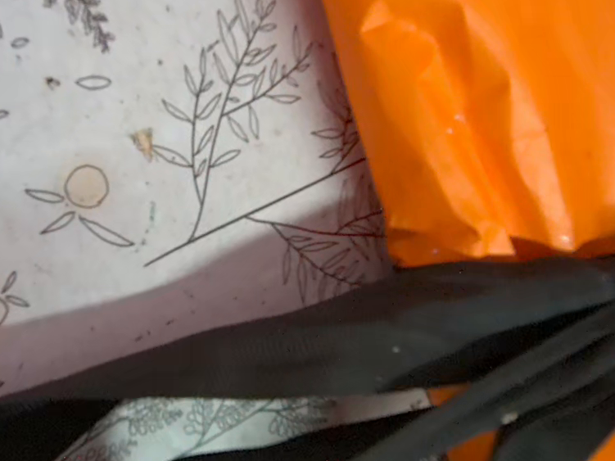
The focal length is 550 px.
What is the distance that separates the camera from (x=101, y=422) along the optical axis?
97 millimetres

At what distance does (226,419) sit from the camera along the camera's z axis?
115 mm

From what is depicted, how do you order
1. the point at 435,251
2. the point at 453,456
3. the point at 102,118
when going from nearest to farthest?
the point at 102,118 → the point at 435,251 → the point at 453,456

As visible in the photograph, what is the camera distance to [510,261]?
121mm

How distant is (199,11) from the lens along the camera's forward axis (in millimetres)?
115

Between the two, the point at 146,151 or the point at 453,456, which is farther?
the point at 453,456

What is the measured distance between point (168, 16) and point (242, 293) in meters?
0.057

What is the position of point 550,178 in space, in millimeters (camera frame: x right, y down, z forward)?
(43, -9, 120)

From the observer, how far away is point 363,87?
0.111 metres

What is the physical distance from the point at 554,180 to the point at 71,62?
94 millimetres

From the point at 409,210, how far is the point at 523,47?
33mm

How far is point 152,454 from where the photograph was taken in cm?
10.4

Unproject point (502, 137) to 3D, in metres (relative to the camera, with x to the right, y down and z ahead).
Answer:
(0.033, -0.016, 0.114)

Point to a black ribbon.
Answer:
(328,339)

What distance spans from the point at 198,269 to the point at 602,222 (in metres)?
0.080

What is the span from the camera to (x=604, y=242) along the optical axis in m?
0.129

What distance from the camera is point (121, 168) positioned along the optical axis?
10.2 centimetres

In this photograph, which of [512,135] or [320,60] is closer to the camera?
[512,135]
